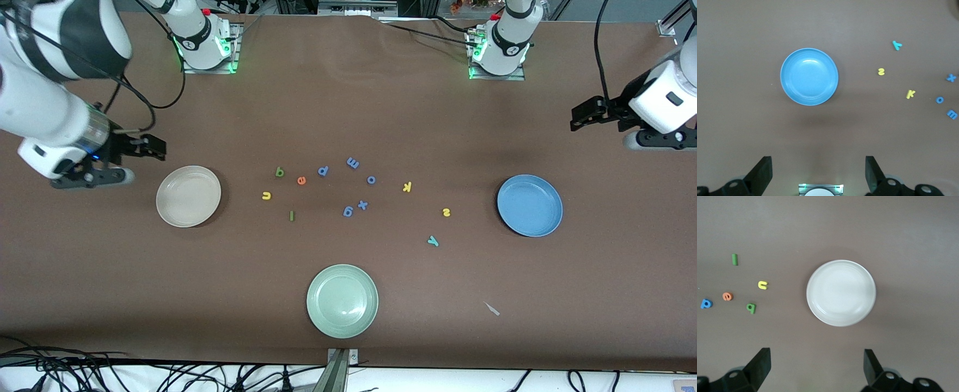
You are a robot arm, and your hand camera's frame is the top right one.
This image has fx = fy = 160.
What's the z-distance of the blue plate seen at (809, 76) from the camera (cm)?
Somewhere near 55.9 cm.
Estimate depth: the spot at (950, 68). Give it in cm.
Around 55.9 cm.
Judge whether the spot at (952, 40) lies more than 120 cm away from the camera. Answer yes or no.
No
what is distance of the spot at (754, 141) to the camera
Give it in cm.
Approximately 63.2 cm.
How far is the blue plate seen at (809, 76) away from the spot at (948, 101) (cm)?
Estimated: 52.5 cm.
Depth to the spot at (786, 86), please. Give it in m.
Looks like 0.557 m.
